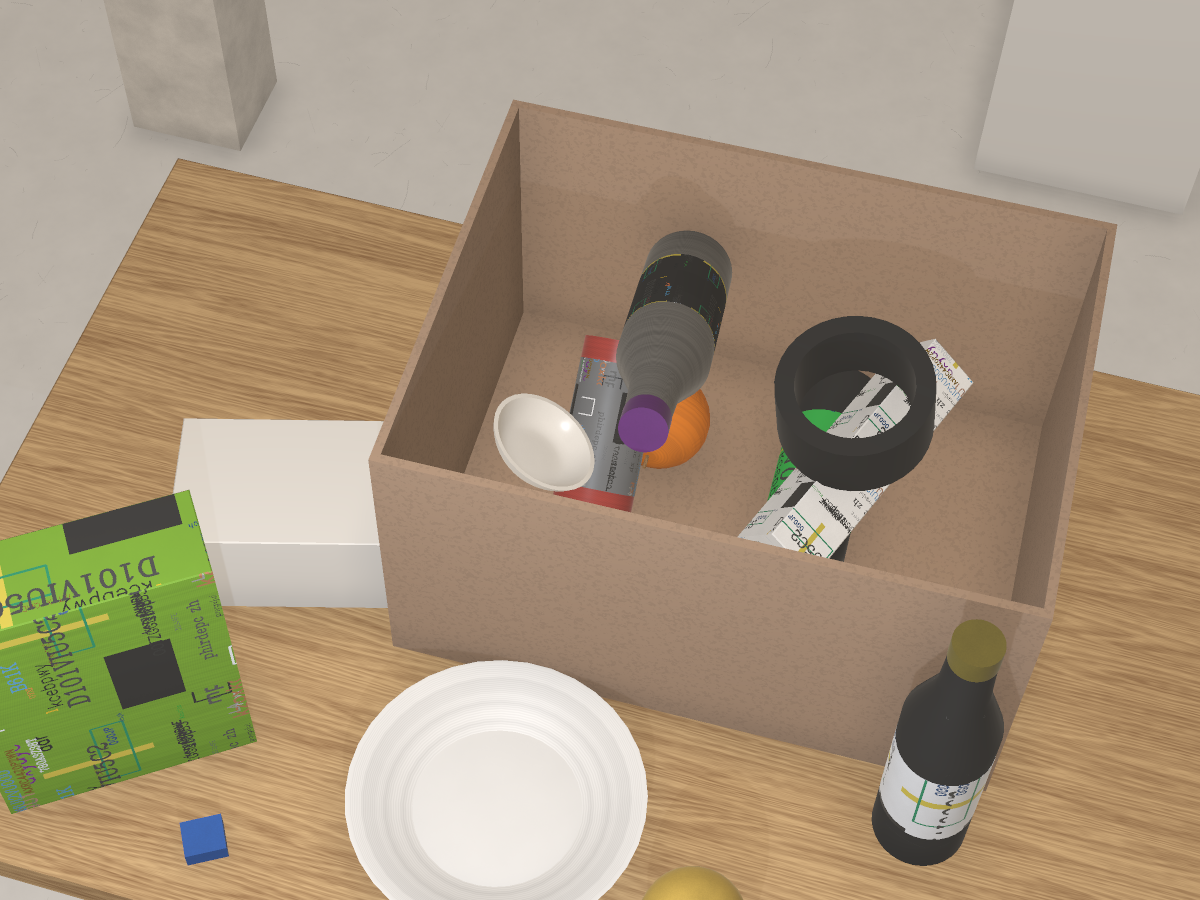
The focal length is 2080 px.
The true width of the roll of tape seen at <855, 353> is 0.1 metres.
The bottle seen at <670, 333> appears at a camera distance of 1.3 metres.
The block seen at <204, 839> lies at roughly 1.3 metres from the camera.
